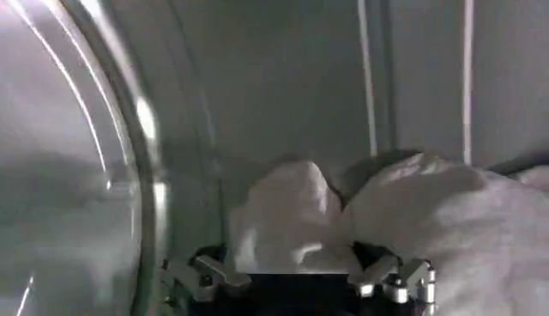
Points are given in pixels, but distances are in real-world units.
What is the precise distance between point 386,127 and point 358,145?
26 mm

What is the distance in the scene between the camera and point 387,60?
21.1cm

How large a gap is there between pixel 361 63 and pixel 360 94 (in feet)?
0.073

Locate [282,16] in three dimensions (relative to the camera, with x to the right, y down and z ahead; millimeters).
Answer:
(5, -103, 201)

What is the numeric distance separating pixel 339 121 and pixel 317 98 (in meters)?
0.025

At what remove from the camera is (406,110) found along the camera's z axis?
0.223 meters

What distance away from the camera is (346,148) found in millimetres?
229

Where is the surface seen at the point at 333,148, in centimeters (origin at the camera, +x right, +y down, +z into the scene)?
(4.7, -1.1, 22.9)

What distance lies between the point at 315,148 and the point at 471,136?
130 mm

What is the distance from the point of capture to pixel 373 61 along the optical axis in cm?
21.2

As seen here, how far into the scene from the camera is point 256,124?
0.734 feet

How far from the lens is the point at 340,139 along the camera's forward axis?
0.228 meters

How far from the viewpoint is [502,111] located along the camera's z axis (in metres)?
0.224

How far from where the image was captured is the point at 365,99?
220 mm

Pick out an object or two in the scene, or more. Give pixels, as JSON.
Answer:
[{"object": "white crumpled clothes", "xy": [413, 215]}]
